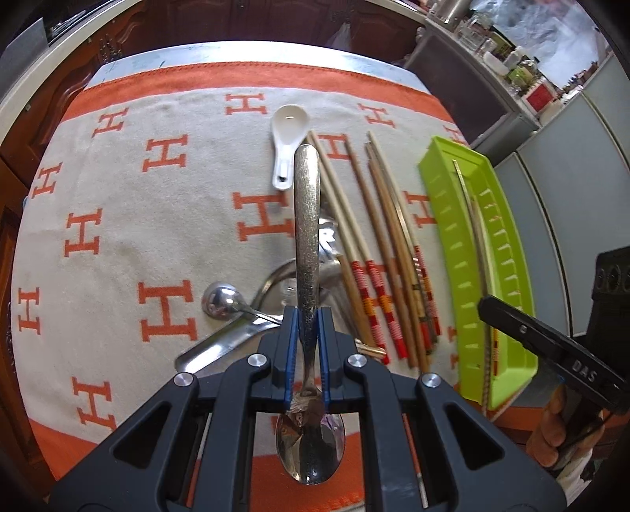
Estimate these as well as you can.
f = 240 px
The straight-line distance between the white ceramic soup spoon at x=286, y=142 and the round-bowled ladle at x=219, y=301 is 162 millimeters.
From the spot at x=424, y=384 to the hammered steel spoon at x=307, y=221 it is 87 millimeters.
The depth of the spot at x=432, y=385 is 61 millimeters.
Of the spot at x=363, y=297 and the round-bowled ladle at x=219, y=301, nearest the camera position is the round-bowled ladle at x=219, y=301.
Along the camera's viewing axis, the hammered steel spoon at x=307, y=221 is 115 millimeters out.
